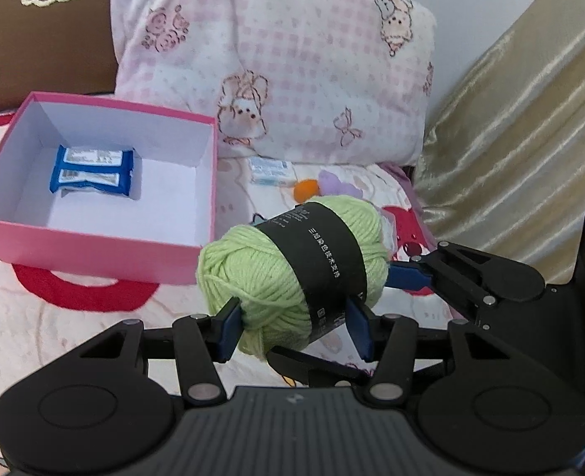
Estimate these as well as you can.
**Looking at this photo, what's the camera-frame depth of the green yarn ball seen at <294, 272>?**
0.141m

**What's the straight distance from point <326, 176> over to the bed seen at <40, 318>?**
0.490m

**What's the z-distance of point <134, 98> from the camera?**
0.379m

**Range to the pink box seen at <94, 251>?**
0.272m

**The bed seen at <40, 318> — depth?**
0.262m

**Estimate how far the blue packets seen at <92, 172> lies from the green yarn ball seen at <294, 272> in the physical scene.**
0.366m

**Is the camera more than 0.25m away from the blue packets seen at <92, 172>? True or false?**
true

